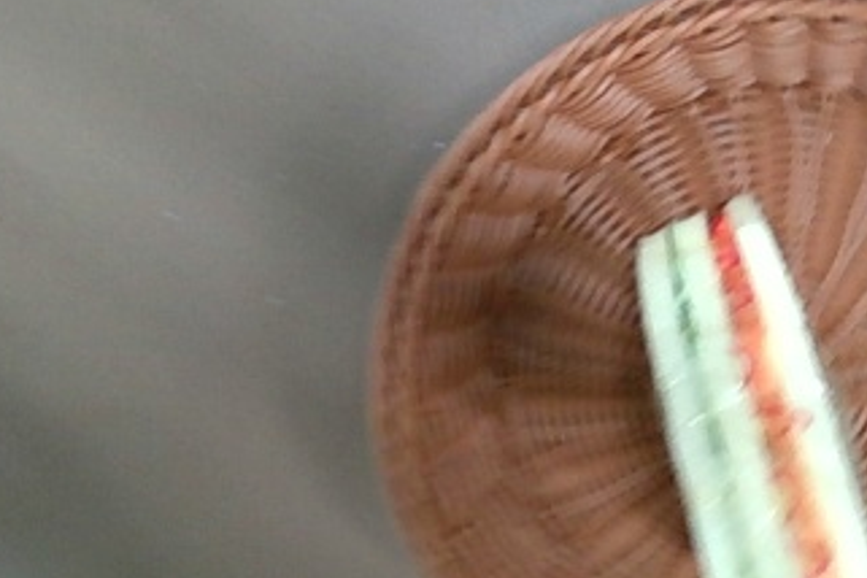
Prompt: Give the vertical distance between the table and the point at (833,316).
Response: 0.016 m.

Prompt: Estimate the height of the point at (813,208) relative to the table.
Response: 0.015 m.

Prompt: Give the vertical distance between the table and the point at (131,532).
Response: 0.000 m.

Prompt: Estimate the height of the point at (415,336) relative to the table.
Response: 0.049 m.

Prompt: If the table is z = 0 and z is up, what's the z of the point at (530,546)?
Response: 0.022 m.

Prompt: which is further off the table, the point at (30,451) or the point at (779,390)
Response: The point at (779,390).

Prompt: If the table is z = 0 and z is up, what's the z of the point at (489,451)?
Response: 0.018 m.

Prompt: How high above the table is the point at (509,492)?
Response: 0.017 m.

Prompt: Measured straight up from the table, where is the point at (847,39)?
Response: 0.043 m.

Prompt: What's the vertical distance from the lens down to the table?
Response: 0.401 m.

